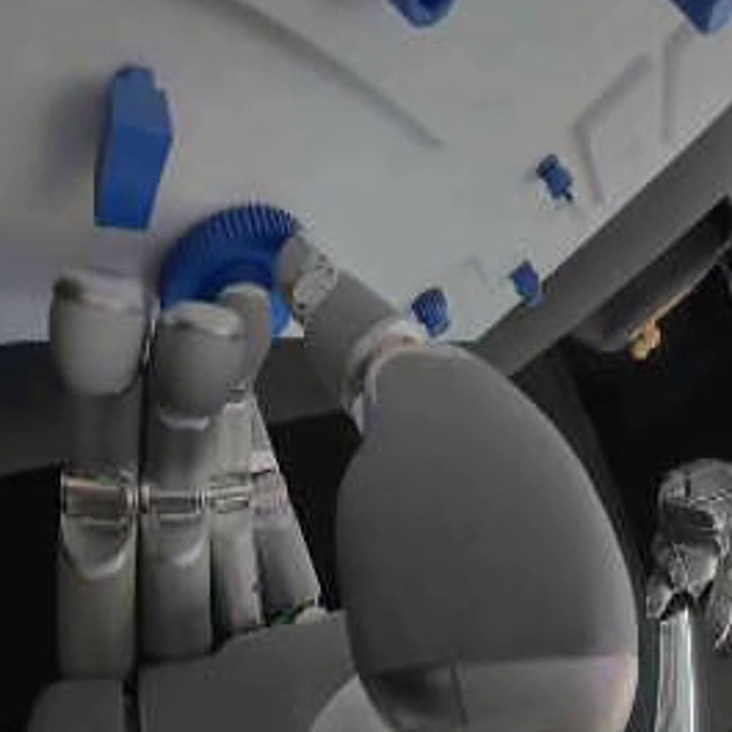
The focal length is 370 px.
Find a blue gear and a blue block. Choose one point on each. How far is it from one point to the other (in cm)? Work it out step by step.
Blue gear: at (227, 249), depth ≈ 11.3 cm
Blue block: at (131, 147), depth ≈ 5.8 cm
Difference in the image plane ≈ 0.5 cm
Depth difference = 11.3 - 5.8 = 5.5 cm
Distance = √(difference in the image plane² + depth difference²) = √(0.5² + 5.5²) = 5.5 cm
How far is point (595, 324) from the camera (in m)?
1.076
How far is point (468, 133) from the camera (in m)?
0.113
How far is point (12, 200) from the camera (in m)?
0.073
